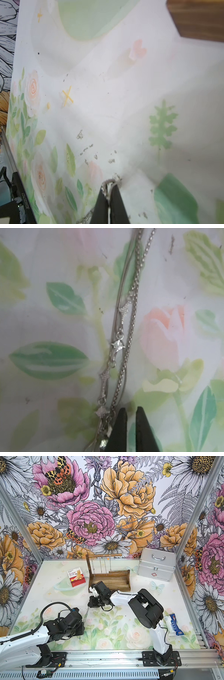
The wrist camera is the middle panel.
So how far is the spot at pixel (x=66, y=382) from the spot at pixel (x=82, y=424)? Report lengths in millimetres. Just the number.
27
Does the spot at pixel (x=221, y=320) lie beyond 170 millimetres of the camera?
No
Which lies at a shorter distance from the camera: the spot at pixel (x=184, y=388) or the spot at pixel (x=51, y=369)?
spot at pixel (x=51, y=369)
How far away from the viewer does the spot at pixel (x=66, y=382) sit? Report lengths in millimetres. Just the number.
91
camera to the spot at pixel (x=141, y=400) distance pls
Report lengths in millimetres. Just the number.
102
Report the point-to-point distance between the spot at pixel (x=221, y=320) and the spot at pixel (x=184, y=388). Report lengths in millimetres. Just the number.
59
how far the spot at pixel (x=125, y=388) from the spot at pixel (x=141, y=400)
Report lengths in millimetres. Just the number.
15
